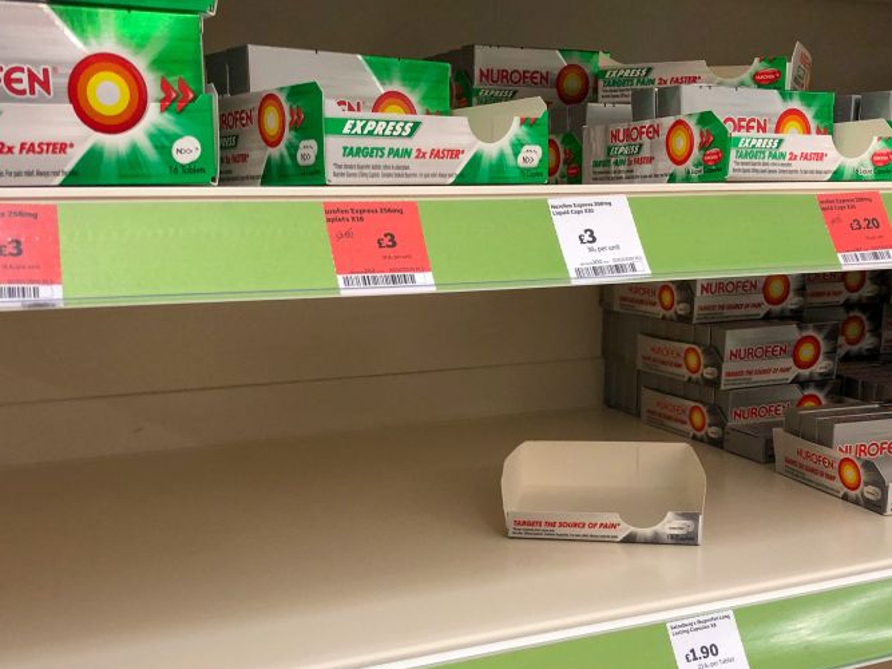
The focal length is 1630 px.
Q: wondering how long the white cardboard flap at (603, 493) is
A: 12.8 cm
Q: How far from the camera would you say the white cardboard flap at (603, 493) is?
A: 104.8 cm
